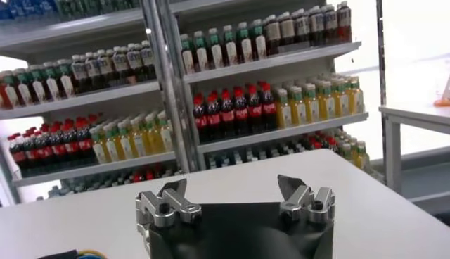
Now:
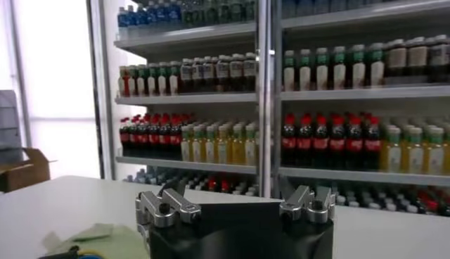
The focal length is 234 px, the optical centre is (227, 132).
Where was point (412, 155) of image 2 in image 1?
[298, 110]
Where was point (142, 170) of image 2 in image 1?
[55, 187]
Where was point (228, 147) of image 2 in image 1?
[144, 139]
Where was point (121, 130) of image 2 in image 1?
[12, 149]
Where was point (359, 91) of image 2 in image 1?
[251, 64]
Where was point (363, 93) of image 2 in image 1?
[254, 65]
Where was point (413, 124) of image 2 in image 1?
[296, 85]
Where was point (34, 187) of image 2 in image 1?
out of view
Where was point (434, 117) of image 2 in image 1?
[310, 76]
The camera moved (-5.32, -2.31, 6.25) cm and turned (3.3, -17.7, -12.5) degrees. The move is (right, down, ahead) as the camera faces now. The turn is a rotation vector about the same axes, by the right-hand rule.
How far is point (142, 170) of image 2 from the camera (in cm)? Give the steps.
In image 1: (55, 187)
Lens distortion: small
Without the rotation = (55, 187) rotated by (-3.3, 17.7, 12.5) degrees = (139, 166)
Shift in y = 166 - 170 = -4 px, too small to triangulate
Estimated depth ≈ 160.1 cm
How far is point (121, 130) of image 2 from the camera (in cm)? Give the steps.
In image 1: (12, 149)
Lens distortion: small
Without the rotation = (12, 149) rotated by (-3.3, 17.7, 12.5) degrees = (118, 127)
Shift in x = 118 - 121 = -3 px, too small to triangulate
Estimated depth ≈ 141.5 cm
